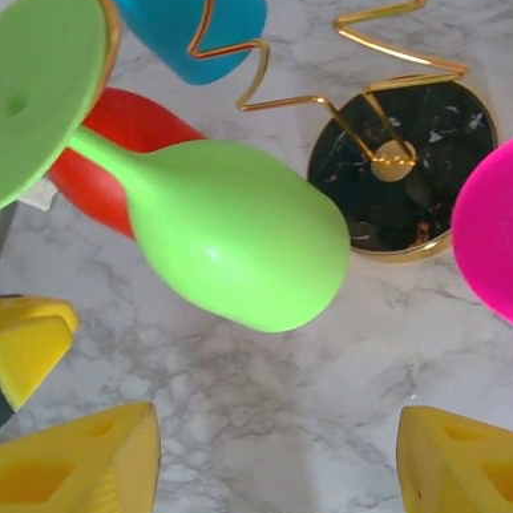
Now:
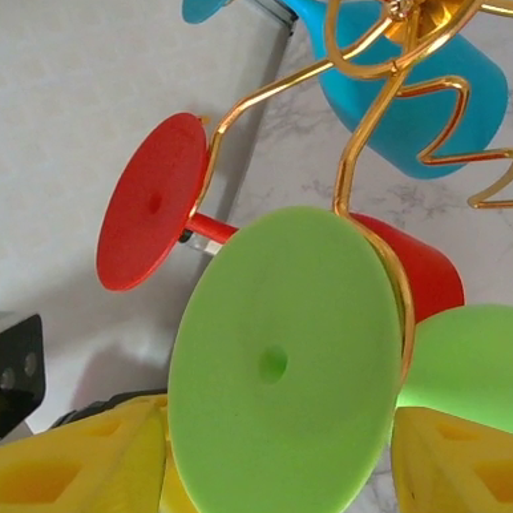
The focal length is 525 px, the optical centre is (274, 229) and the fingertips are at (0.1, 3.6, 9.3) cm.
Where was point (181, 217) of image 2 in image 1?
out of view
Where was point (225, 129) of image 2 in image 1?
out of view
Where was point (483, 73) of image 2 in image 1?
out of view
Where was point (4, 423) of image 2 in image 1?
out of view
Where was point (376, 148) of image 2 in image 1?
[154, 48]
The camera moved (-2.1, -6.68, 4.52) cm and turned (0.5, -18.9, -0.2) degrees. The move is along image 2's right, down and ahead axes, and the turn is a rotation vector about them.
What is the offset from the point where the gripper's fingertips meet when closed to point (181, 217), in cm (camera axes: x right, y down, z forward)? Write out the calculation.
Same point in image 1: out of view, so can't triangulate
Estimated depth ≈ 18.0 cm
Right of the camera = (x − centre x) × depth ÷ focal length = (181 − 274) × 18.0 ÷ 525 = -3.2 cm
Down from the camera = (y − centre y) × depth ÷ focal length = (217 − 229) × 18.0 ÷ 525 = -0.4 cm
Offset = (right, down, depth) − fingertips = (-3.2, -0.4, 18.0) − (0.1, 3.6, 9.3) = (-3.3, -4.0, 8.7) cm
If I closed now, would that point be between the fingertips? no
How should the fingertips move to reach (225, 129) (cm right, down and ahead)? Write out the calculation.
Same point in image 1: out of view, so can't triangulate
Estimated depth ≈ 18.3 cm
Right of the camera = (x − centre x) × depth ÷ focal length = (225 − 274) × 18.3 ÷ 525 = -1.7 cm
Down from the camera = (y − centre y) × depth ÷ focal length = (129 − 229) × 18.3 ÷ 525 = -3.5 cm
Offset = (right, down, depth) − fingertips = (-1.7, -3.5, 18.3) − (0.1, 3.6, 9.3) = (-1.8, -7.1, 9.0) cm
If I closed now, would that point be between the fingertips? no
